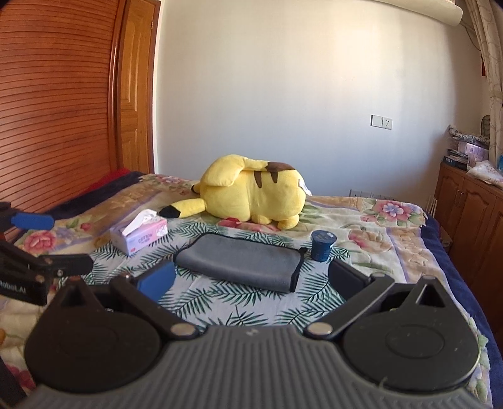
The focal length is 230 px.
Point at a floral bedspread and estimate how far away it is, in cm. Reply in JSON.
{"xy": [378, 235], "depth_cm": 74.8}
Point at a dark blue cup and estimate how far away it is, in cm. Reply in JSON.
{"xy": [323, 240], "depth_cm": 56.6}
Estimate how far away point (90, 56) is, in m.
0.661
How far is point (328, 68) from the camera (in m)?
1.407
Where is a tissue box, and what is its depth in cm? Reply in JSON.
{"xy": [152, 230], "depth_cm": 60.3}
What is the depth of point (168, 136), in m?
1.945
